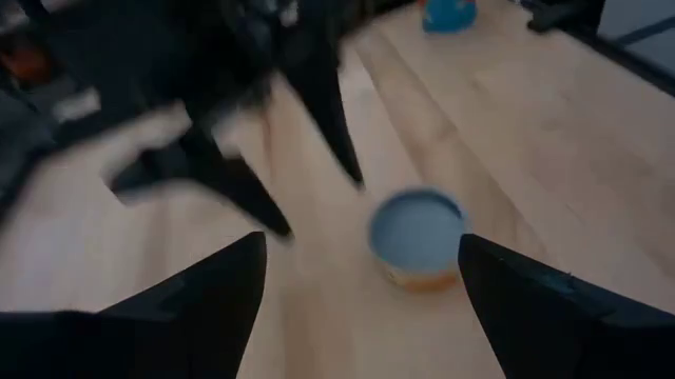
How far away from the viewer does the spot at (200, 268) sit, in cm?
About 7.7 centimeters.
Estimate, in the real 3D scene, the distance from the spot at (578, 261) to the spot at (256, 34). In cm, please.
About 23.7 centimeters.
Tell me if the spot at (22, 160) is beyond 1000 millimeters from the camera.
No.
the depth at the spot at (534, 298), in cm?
About 7.4 centimeters.
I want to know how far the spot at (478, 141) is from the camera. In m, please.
About 0.299 meters.
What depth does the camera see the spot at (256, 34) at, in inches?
About 7.0 inches.
